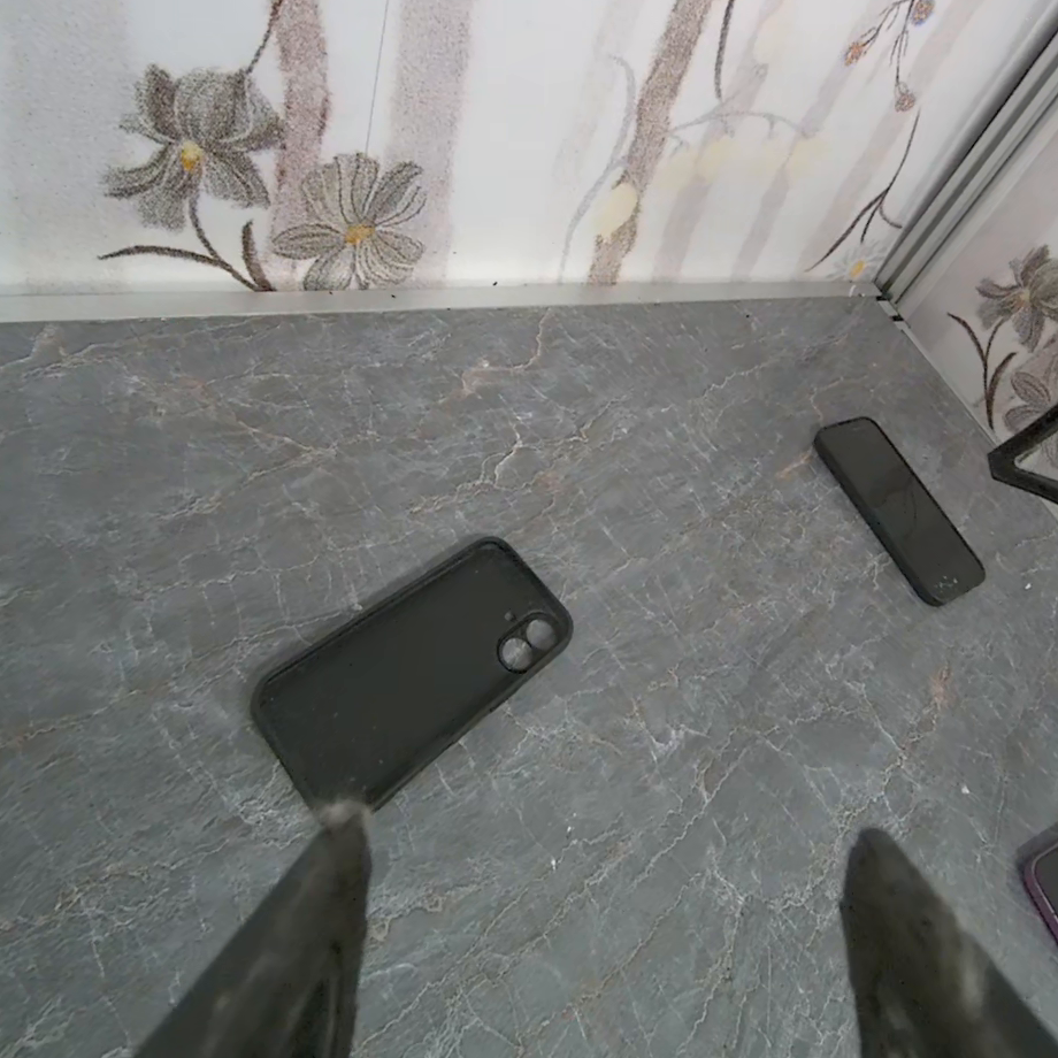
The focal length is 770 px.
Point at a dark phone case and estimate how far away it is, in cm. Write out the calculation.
Position in the image: (378, 697)
Opposite edges: (284, 766), (548, 590)
Apparent size = √((548 − 284)² + (766 − 590)²) = 317 px
Actual size ≈ 15.2 cm
Depth = focal length × actual size ÷ apparent size = 770 × 15.2 ÷ 317 = 36.9 cm
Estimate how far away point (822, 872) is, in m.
0.39
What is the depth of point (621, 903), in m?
0.35
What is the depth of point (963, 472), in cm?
67.1
